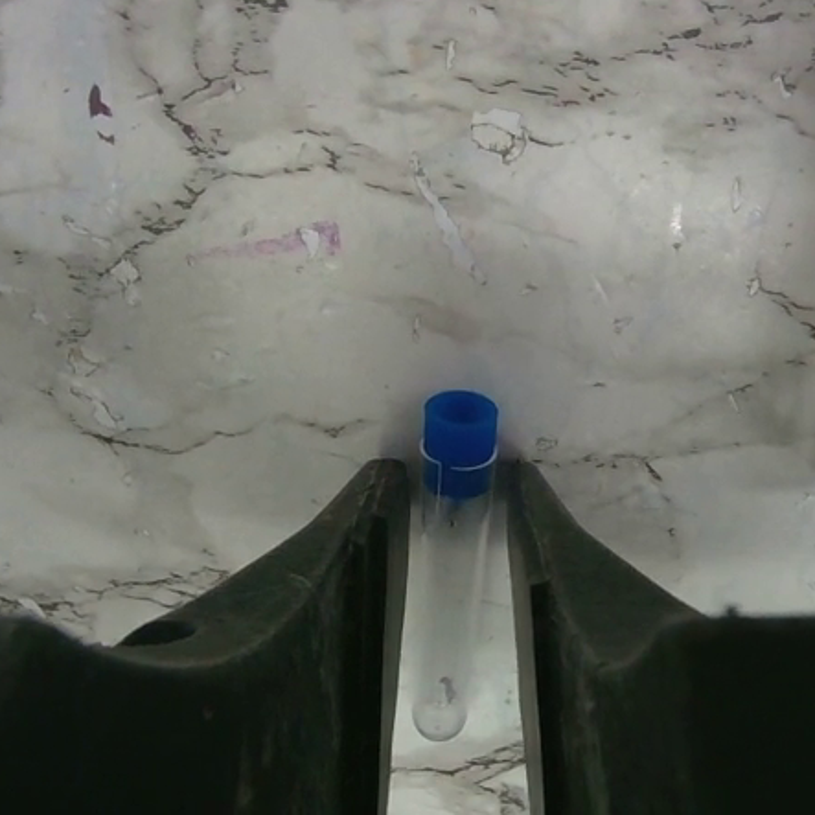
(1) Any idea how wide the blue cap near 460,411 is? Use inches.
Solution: It's about 0.5 in across.
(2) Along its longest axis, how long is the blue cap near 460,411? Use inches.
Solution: Probably 0.7 in.
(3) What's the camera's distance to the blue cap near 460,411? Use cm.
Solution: Close to 14.1 cm.
